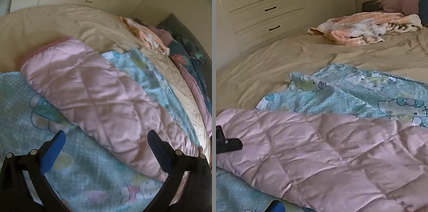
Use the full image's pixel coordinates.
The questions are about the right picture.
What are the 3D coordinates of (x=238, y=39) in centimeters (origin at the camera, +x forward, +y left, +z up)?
(170.2, 77.5, 62.1)

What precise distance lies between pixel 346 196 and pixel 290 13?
80.83 inches

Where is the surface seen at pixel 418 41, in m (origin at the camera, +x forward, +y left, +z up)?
(0.747, -0.376, 0.283)

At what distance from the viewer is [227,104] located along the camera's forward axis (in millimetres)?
549

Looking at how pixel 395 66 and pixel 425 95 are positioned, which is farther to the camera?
pixel 395 66

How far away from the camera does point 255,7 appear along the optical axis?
1.68m

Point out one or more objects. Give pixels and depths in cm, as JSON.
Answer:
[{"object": "peach-and-white garment", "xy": [366, 28], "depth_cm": 83.4}]

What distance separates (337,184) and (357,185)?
0.076 feet

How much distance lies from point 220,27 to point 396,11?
4.592ft

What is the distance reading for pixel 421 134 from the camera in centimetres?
26.2

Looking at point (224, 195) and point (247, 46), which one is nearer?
point (224, 195)

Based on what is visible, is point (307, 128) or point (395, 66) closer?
point (307, 128)

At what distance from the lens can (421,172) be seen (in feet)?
0.70

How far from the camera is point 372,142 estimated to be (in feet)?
0.89

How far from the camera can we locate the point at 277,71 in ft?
2.15

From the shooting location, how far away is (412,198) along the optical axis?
18.7 cm

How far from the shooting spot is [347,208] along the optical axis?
196 mm

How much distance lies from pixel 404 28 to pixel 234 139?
2.951ft
